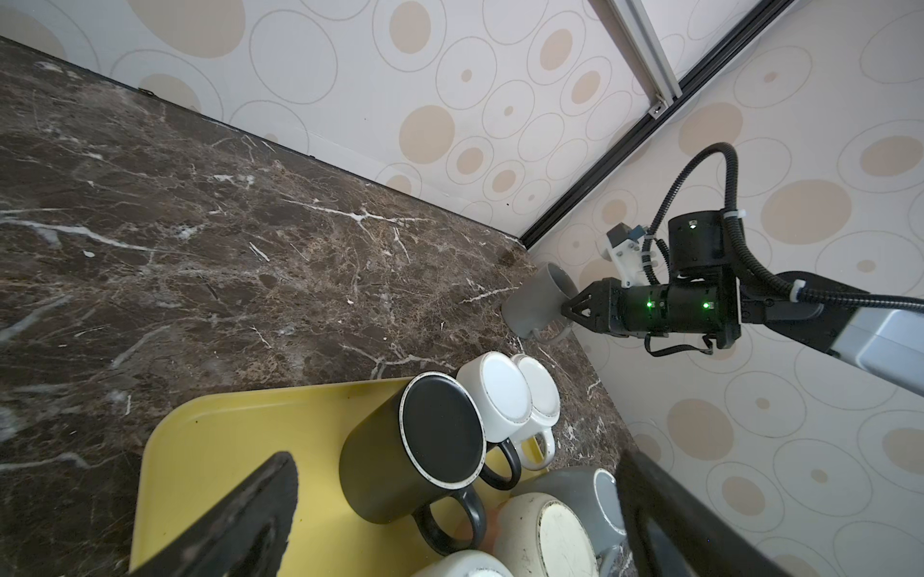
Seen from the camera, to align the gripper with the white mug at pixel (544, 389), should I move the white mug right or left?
Left

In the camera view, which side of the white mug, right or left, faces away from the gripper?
Right

